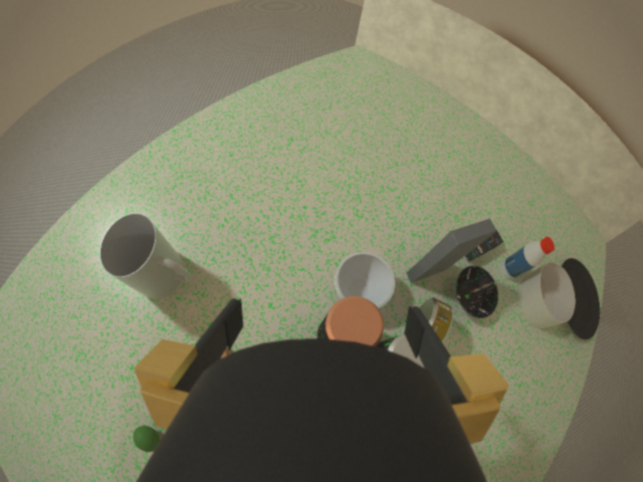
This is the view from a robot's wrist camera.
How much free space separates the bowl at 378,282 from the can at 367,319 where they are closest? about 5 mm
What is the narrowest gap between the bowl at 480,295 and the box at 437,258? about 18 mm
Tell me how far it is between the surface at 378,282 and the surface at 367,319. about 140 mm
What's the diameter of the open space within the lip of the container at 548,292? about 126 mm
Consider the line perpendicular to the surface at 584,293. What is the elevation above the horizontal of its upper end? about 89°
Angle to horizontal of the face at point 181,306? about 0°
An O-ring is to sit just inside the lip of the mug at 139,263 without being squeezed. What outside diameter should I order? about 94 mm
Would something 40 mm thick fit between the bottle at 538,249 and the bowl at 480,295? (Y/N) Y
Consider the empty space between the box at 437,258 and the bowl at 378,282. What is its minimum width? about 47 mm
